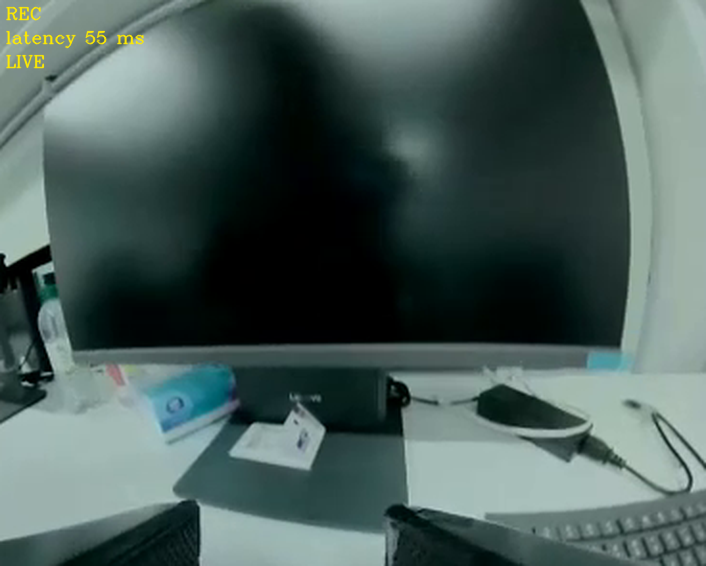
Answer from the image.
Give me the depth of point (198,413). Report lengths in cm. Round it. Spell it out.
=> Twenty-nine centimetres.
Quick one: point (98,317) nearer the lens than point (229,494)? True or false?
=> False.
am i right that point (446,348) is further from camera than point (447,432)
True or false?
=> False.
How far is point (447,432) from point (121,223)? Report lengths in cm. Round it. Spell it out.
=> Thirty-nine centimetres.
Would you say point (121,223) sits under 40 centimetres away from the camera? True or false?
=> True.
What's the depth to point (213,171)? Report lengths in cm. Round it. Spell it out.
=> Twenty centimetres.
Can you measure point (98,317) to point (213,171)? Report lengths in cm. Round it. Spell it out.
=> Nineteen centimetres.
